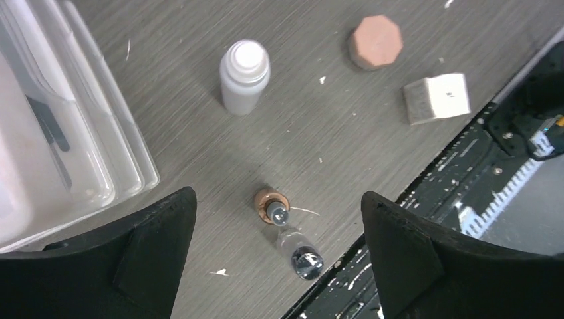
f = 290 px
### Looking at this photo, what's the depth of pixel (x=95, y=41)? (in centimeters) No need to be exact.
33cm

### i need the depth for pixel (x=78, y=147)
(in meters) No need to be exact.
0.20m

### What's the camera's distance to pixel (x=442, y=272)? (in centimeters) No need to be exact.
7cm

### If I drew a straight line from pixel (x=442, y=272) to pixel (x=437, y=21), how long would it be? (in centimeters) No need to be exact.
45cm

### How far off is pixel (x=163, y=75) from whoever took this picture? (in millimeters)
347mm

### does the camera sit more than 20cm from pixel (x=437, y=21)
yes

